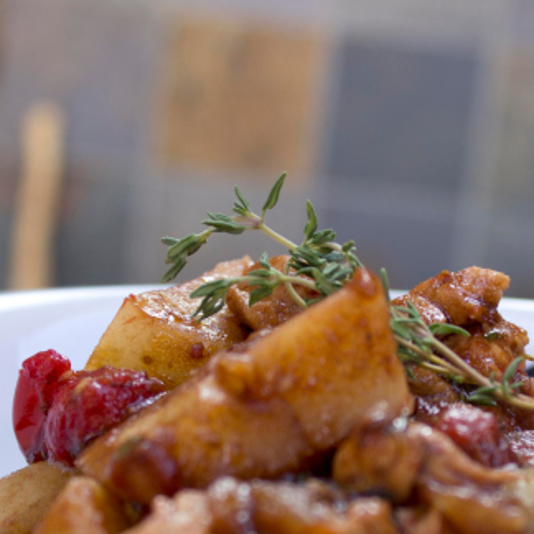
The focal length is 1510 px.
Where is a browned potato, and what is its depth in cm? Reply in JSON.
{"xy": [262, 402], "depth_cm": 23.8}
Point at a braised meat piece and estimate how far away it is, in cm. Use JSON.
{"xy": [483, 346], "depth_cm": 29.5}
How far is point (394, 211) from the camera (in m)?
0.779
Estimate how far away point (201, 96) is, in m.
0.762
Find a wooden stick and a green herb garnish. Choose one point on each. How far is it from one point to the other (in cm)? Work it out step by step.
Wooden stick: at (37, 198), depth ≈ 75.8 cm
Green herb garnish: at (325, 279), depth ≈ 26.9 cm
Offset across the image ≈ 18.4 cm
Depth offset = 75.8 − 26.9 = 48.9 cm
Total distance = √(offset across the image² + depth offset²) = √(18.4² + 48.9²) = 52.2 cm
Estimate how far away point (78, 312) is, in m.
0.351
